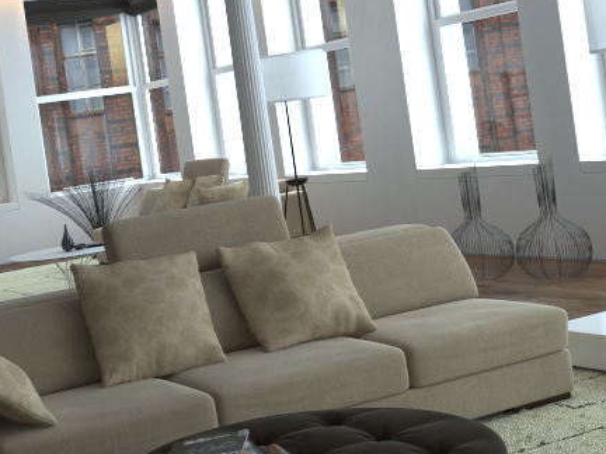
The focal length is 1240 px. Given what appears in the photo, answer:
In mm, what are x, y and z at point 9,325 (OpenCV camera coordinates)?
(-1068, 363, 4477)

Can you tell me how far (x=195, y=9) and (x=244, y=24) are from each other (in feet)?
20.2

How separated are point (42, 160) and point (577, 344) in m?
9.64

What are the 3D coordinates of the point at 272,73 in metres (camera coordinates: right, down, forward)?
(-0.23, -1.18, 9.57)

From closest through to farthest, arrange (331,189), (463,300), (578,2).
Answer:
1. (463,300)
2. (578,2)
3. (331,189)

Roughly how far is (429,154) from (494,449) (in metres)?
7.03

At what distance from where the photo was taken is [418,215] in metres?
10.2

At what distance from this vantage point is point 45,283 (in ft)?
37.0

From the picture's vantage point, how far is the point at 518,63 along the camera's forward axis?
943 centimetres

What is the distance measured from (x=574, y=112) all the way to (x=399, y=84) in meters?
1.90

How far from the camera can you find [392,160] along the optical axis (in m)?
10.4

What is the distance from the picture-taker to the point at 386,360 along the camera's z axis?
4.57m

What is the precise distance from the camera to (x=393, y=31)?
10.1 metres

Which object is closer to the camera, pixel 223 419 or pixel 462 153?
pixel 223 419

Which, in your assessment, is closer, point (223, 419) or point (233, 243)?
point (223, 419)

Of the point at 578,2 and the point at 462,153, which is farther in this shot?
the point at 462,153

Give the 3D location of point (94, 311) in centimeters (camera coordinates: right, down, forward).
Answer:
(-76, 31, 454)

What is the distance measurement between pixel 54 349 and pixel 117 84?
10787mm

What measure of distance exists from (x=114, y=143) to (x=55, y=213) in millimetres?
1260

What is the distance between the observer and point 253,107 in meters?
7.45

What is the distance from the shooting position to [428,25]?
10.2 meters

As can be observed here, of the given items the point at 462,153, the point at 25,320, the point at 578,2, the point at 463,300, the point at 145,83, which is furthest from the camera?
the point at 145,83

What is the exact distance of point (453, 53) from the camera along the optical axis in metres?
10.0
